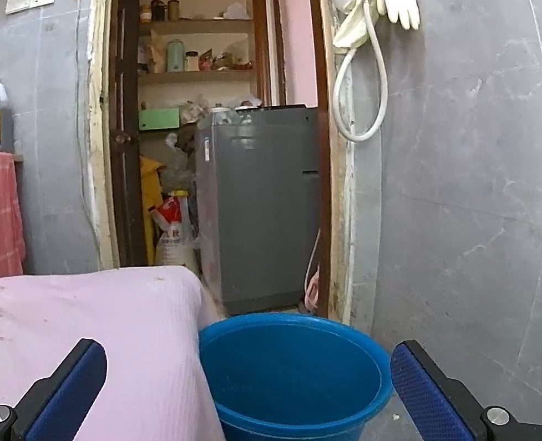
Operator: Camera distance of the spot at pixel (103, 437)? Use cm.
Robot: 16.2
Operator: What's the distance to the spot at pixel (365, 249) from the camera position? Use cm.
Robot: 106.2
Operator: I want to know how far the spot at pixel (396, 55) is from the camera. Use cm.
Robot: 85.8
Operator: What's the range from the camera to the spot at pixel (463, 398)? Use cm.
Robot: 7.1
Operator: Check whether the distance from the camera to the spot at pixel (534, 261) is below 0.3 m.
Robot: no
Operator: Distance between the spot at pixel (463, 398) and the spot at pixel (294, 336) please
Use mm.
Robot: 471
